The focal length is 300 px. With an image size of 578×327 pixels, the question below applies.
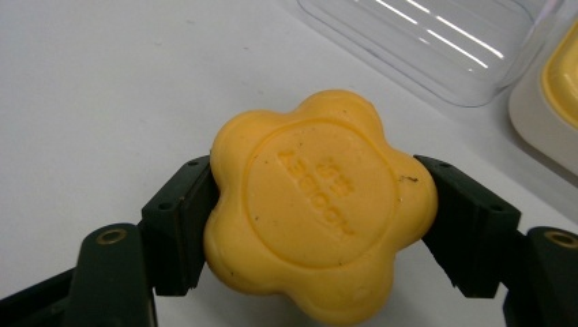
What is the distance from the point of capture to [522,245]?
6.5cm

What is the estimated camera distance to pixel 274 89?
15.3cm

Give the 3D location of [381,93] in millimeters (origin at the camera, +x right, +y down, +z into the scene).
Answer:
(48, -36, 154)

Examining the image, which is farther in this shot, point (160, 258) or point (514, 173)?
point (514, 173)

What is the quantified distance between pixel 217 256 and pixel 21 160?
12.6 cm

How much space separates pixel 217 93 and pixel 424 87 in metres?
0.109

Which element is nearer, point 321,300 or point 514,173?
point 321,300

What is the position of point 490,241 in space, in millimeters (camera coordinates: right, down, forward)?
(46, 18, 67)

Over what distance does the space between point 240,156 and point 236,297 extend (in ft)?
0.235

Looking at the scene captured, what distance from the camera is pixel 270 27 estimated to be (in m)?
0.167

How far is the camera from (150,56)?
0.157 meters

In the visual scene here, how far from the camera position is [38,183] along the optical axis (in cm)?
13.0

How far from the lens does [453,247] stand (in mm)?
76

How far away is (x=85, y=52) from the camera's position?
0.156 metres

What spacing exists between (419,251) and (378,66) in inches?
3.82

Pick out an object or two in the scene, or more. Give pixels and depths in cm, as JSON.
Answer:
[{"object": "yellow flower-shaped soap", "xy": [321, 207], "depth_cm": 6.7}]

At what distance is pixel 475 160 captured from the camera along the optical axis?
0.143m

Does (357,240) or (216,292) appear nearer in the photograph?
(357,240)
